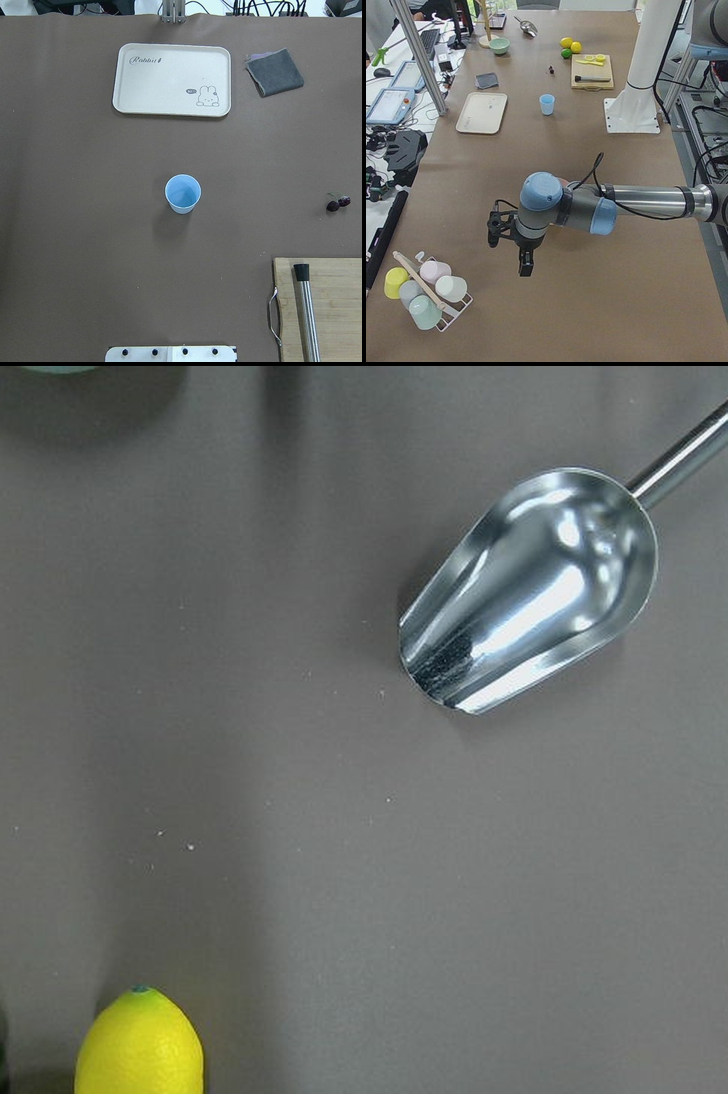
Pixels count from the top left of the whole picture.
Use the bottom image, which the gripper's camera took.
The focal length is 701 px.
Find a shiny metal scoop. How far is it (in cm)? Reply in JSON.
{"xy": [536, 586], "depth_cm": 38.6}
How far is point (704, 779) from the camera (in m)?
0.418
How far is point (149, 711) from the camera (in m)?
0.407
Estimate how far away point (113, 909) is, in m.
0.409
